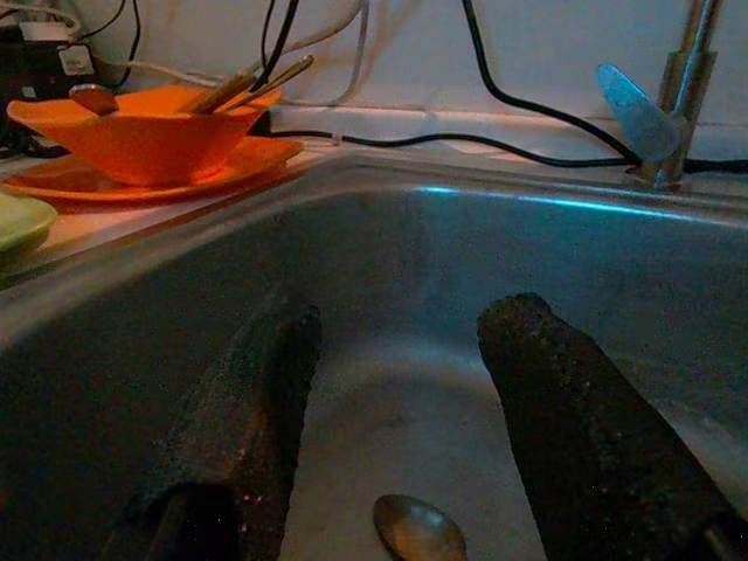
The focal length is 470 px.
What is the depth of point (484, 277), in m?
0.368
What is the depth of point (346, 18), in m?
0.438
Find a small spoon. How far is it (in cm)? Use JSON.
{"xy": [418, 527], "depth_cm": 29.6}
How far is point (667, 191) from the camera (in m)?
0.316
